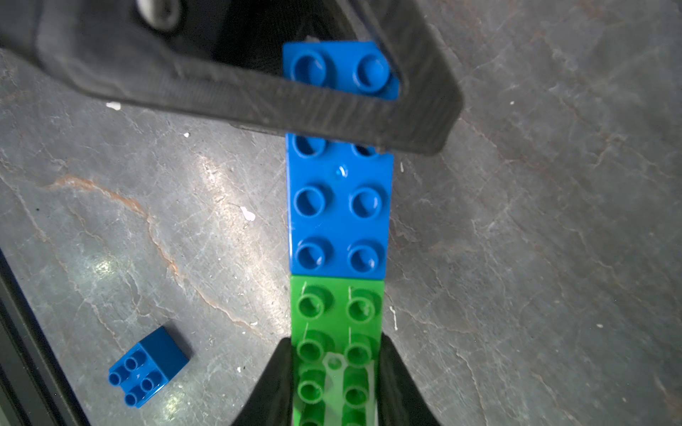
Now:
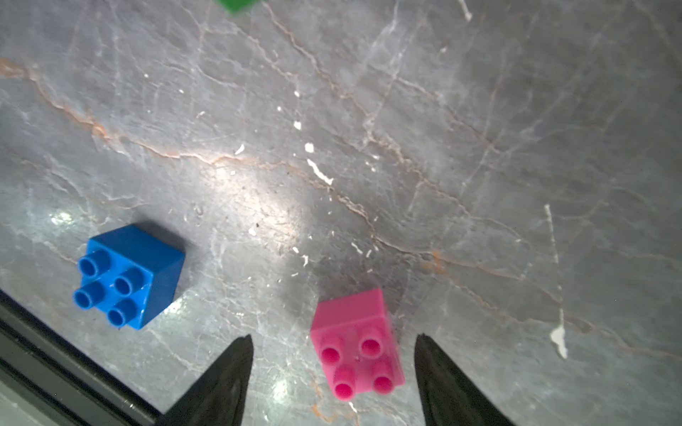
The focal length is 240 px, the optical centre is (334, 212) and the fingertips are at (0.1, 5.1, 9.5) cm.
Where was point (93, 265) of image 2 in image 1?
[135, 363]
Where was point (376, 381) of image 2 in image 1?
out of view
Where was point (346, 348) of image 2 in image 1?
out of view
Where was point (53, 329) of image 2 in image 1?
[58, 361]
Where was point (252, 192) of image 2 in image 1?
[250, 348]
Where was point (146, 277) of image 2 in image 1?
[162, 380]
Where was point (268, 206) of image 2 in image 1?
[255, 361]
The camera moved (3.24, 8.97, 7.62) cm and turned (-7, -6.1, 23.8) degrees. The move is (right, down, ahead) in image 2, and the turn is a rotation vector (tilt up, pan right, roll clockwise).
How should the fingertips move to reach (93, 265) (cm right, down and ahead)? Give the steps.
Same point in image 1: (135, 363)
Lens distortion: small
Without the rotation = (135, 363) rotated by (7, 6.1, -23.8) degrees = (247, 370)
Shift in x = 247 - 93 = 154 px
Pixels from centre = 247 - 334 = -87 px
Depth = (focal length * move right - pixels from centre * move ahead) / shift = (240 * 3.24 - (-87) * 7.62) / 154 = (777.6 - (-662.94)) / 154 = 1440.54 / 154 = 9.4 cm
Right of the camera: about -9.5 cm
Down from the camera: about 1.9 cm
From the fingertips = (right, down, depth) - fingertips = (-9.5, 1.9, 9.4) - (0.1, 5.1, 9.5) = (-9.6, -3.2, -0.1) cm
Between the fingers? no
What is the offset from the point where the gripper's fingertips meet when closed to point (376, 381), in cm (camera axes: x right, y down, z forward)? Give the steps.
Same point in image 1: out of view, so can't triangulate
Depth by eye: about 9.0 cm
Right of the camera: about 1.6 cm
Down from the camera: about 6.0 cm
From the fingertips = (right, down, depth) - fingertips = (1.6, 6.0, 9.0) - (0.1, 5.1, 9.5) = (1.5, 0.9, -0.5) cm
Between the fingers? yes
